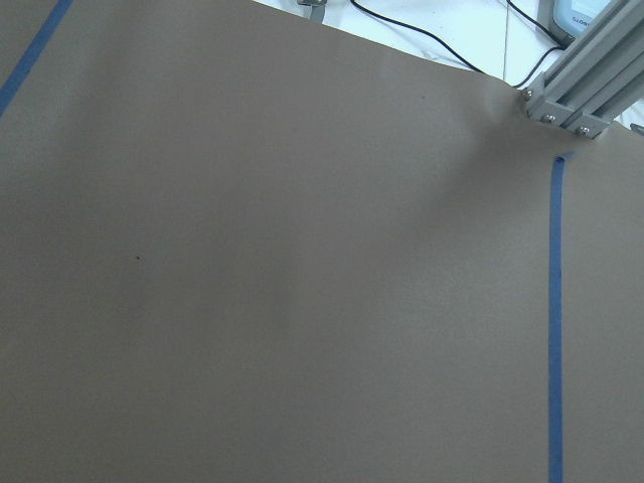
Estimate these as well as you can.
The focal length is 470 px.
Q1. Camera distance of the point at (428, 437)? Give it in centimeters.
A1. ~27.9 cm

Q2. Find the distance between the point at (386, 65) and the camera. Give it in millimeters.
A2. ~386 mm

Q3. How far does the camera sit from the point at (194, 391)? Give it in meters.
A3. ~0.263 m

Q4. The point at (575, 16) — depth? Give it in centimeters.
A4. ~59.2 cm

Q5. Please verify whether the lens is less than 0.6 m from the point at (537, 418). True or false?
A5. true

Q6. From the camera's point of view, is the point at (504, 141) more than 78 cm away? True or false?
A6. false

